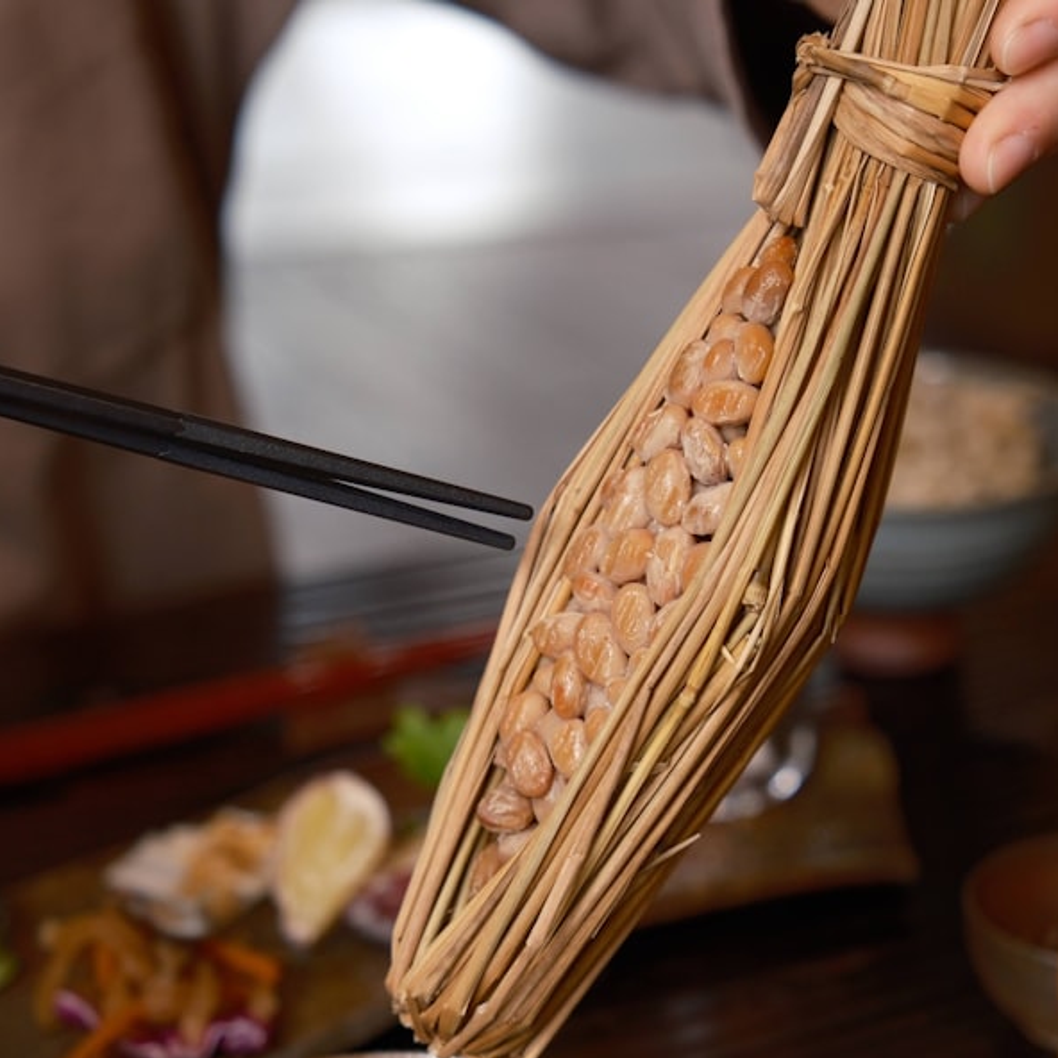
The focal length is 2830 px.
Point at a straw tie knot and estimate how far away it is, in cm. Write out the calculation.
Pixel: (869, 120)
Opposite edges: (767, 151), (1001, 83)
Span in the image = √((1001 − 767)² + (151 − 83)²) = 244 px
Physical span ≈ 4.7 cm
Distance from the camera = focal length × physical span ÷ span in the image = 2830 × 4.7 ÷ 244 = 54.5 cm
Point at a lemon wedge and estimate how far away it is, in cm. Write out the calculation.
Pixel: (326, 851)
Opposite edges: (292, 944), (356, 774)
Span in the image = √((356 − 292)² + (944 − 774)²) = 182 px
Physical span ≈ 4.8 cm
Distance from the camera = focal length × physical span ÷ span in the image = 2830 × 4.8 ÷ 182 = 74.6 cm
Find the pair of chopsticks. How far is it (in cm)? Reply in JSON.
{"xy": [159, 717], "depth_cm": 83.0}
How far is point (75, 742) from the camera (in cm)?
82.0
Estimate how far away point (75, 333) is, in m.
0.937
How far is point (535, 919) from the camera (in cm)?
54.8
